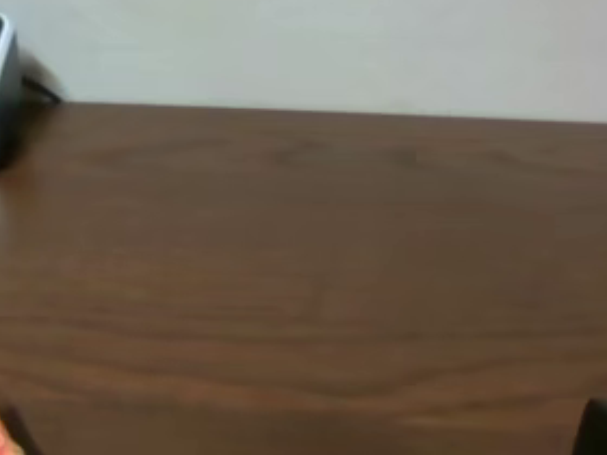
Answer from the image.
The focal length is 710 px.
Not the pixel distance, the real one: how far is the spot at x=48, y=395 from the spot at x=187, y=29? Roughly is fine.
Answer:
355 mm
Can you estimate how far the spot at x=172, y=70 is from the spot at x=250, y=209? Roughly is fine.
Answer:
191 mm
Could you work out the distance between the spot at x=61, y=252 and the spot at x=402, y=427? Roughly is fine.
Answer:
220 mm
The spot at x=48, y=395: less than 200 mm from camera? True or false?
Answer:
false
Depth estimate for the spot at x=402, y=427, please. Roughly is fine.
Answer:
317 mm
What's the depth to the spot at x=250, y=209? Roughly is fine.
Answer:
464 mm
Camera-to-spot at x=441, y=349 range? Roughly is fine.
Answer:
362 mm
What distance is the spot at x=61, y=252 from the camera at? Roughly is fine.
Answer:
407 mm
